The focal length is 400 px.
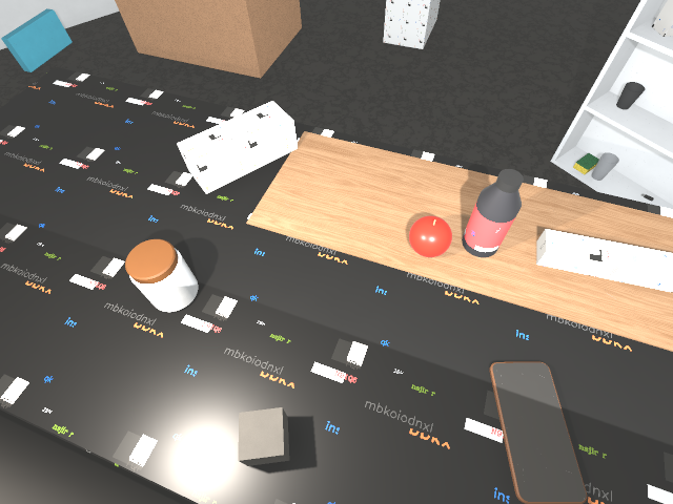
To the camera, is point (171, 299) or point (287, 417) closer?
point (287, 417)

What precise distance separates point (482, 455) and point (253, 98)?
7.069ft

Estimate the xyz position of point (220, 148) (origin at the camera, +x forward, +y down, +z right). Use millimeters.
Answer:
(665, -172, -193)

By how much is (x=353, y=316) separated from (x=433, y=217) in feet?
0.607

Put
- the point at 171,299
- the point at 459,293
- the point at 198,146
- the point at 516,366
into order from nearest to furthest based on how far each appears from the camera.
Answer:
1. the point at 516,366
2. the point at 171,299
3. the point at 459,293
4. the point at 198,146

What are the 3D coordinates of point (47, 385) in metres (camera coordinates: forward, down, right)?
(0.519, 0.174, -0.374)

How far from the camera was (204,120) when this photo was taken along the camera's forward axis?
814 millimetres

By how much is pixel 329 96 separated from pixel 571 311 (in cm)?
193.7

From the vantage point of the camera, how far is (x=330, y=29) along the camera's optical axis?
8.538ft

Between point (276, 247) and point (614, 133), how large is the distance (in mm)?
1788

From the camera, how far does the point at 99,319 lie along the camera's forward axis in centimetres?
57.0

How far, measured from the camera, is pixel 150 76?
235.7 cm

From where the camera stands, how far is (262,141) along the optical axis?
27.22 inches

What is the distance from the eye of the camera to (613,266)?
1.832ft

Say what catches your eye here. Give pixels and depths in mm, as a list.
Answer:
- box (239, 146): 669 mm
- phone (536, 435): 465 mm
- jar (162, 275): 503 mm
- bottle (493, 214): 531 mm

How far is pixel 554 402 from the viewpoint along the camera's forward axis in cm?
48.5

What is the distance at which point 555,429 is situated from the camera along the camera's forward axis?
1.535ft
